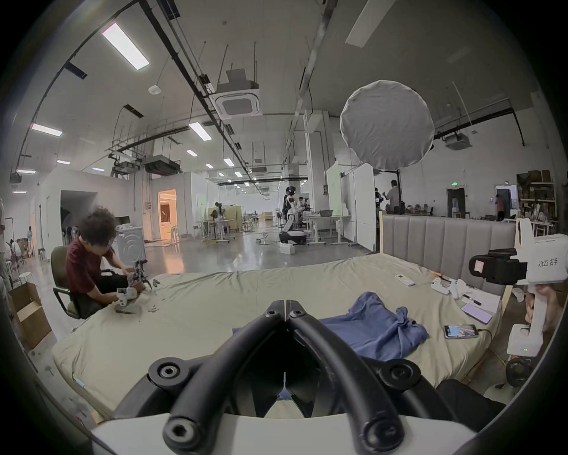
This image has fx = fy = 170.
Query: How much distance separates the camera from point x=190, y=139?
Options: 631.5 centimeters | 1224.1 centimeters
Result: 631.5 centimeters
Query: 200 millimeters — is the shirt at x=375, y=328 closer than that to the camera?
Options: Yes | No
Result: No
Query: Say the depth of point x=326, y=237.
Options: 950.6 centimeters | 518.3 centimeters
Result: 518.3 centimeters
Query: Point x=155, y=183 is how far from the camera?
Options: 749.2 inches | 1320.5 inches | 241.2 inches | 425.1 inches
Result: 241.2 inches
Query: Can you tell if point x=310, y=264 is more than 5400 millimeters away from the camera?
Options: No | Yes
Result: No
